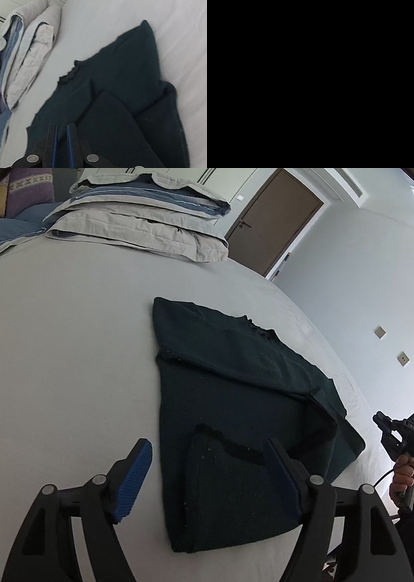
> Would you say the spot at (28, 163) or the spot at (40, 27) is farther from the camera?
the spot at (40, 27)
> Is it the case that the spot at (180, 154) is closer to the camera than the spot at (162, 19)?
yes
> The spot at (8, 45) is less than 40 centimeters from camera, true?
no
